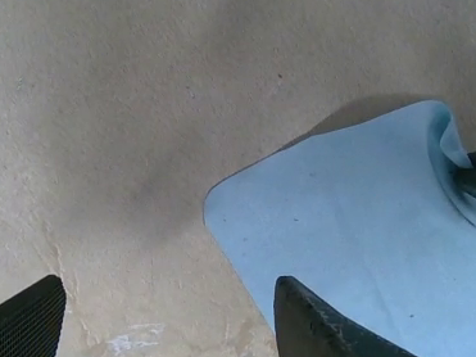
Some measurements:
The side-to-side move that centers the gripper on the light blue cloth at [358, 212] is 69 mm right.
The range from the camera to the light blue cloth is 189 mm.
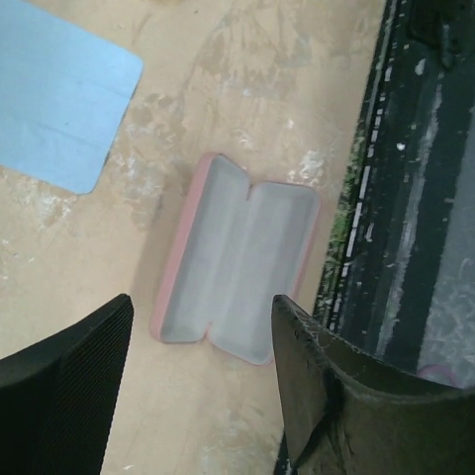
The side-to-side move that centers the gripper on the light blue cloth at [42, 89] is 148 mm left.
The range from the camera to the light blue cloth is 332 mm.
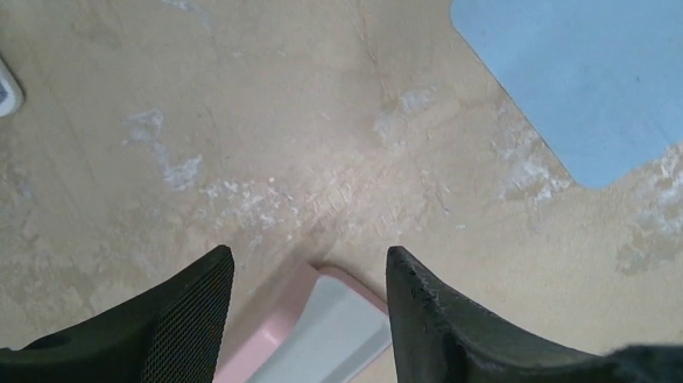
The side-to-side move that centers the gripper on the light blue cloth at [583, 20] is 137 mm right.
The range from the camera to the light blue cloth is 230 mm.
